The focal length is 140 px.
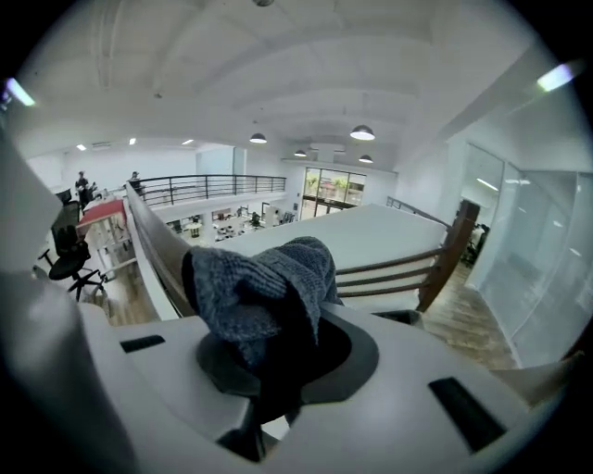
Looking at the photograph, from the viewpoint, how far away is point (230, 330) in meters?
0.06

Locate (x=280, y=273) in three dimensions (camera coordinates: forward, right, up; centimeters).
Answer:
(7.3, -0.8, -2.2)

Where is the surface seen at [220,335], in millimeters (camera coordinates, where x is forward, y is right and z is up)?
(58, -39, -53)

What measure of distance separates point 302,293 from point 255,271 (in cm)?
2.8

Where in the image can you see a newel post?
(444, 255)

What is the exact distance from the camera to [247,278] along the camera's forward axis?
66 millimetres

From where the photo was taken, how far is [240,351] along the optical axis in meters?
0.06

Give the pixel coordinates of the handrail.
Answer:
[152,241]

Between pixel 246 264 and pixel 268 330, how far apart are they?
0.04 meters

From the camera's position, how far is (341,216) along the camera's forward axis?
4.865ft

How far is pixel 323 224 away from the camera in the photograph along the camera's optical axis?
1591 millimetres

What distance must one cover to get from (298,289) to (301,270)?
0.01m

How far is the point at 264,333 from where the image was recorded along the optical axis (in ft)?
0.22

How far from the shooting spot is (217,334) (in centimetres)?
5.8

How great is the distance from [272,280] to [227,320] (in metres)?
0.03

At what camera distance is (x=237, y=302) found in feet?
0.22

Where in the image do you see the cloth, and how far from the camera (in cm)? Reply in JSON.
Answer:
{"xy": [263, 287], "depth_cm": 6.9}
